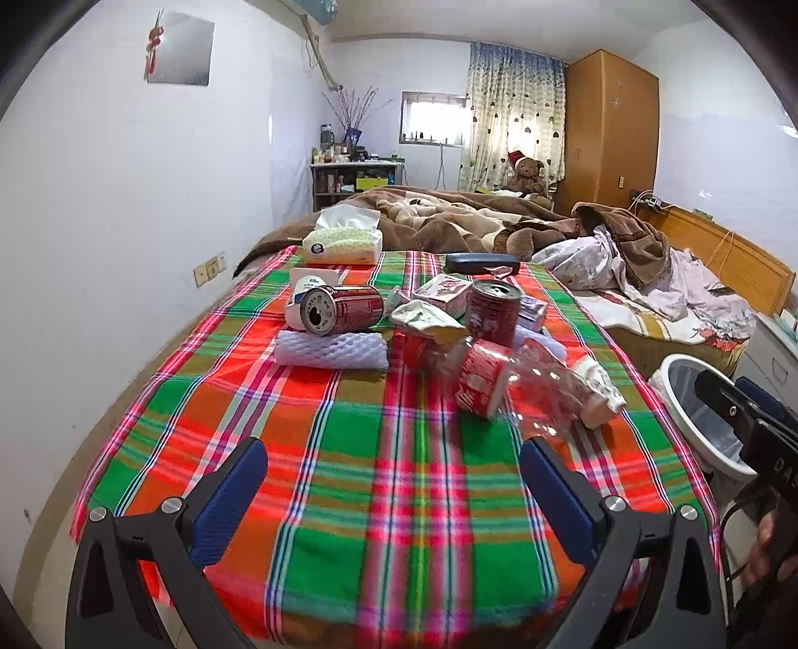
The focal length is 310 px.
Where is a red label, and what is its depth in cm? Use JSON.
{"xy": [499, 385], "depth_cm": 21.7}
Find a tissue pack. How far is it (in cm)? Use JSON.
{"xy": [344, 242], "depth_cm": 51.3}
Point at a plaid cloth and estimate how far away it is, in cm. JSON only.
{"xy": [349, 475], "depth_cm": 19.7}
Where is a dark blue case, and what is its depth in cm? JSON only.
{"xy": [482, 262], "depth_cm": 51.4}
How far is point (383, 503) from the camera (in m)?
0.180
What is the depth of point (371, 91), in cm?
200.3
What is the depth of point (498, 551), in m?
0.150
